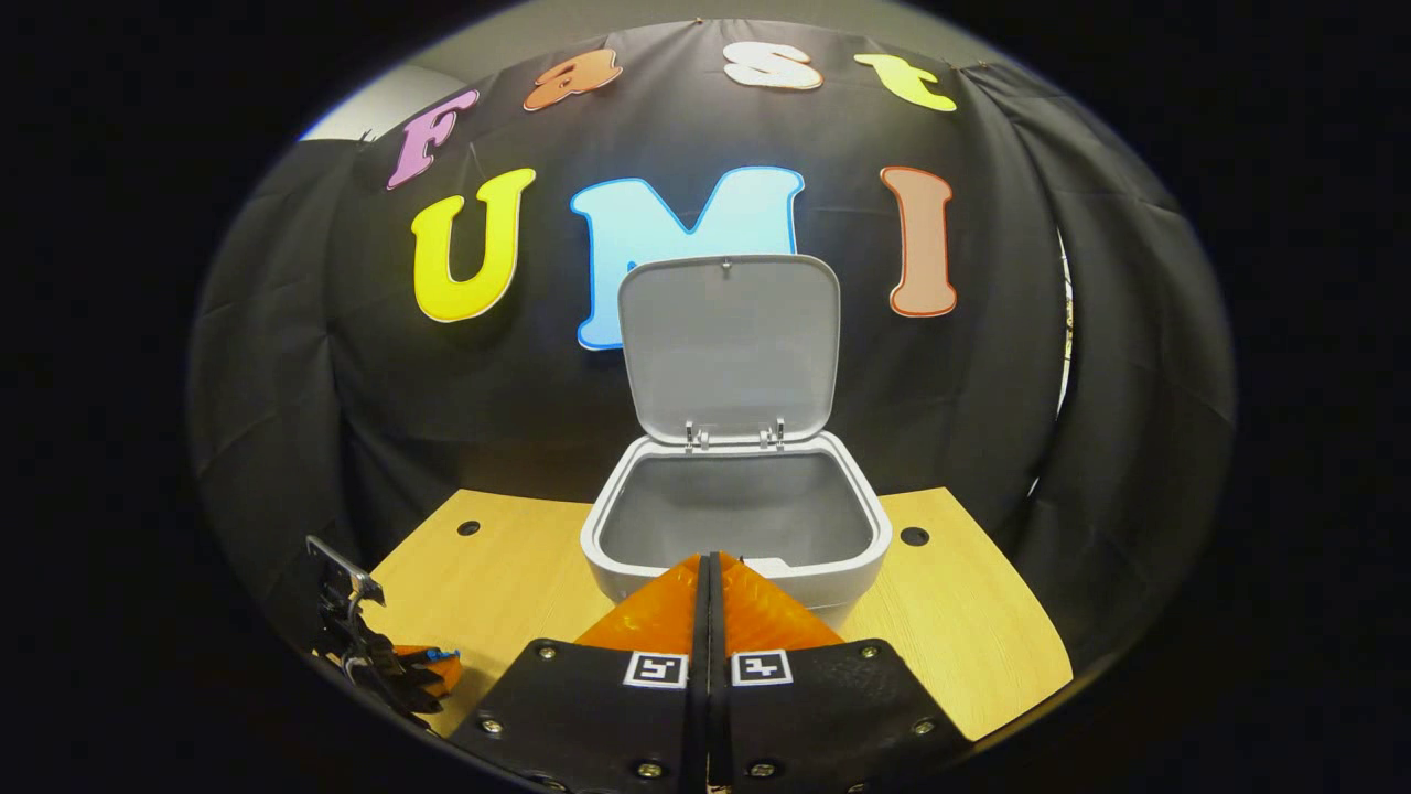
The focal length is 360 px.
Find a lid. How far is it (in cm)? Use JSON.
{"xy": [728, 315], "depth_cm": 27.7}
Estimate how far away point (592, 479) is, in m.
0.68
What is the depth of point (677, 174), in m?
0.40
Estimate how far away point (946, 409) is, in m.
0.57
